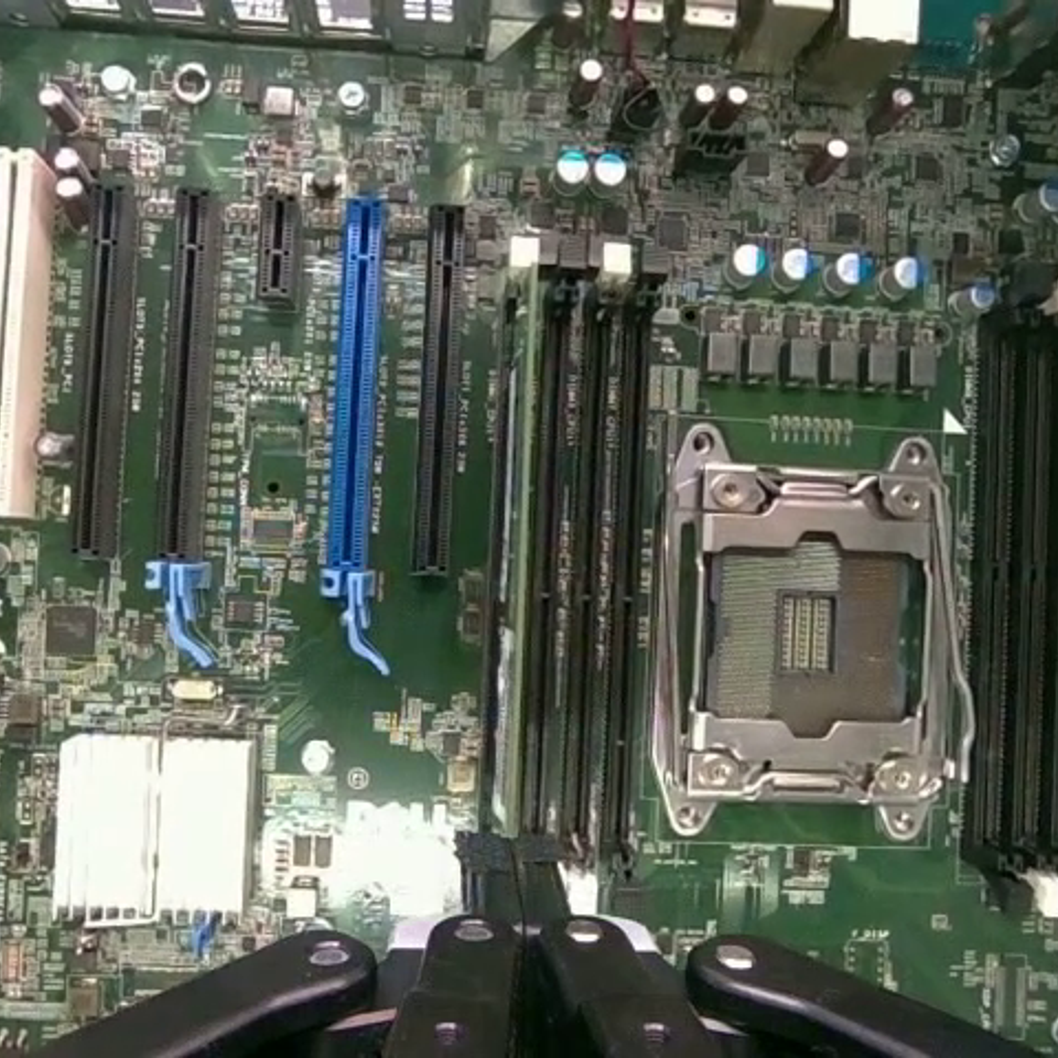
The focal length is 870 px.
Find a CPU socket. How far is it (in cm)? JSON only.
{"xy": [805, 638], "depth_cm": 22.0}
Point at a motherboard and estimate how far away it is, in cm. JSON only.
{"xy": [565, 439], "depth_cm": 22.0}
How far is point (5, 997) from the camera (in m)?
0.21
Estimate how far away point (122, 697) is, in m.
0.21
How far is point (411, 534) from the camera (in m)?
0.22
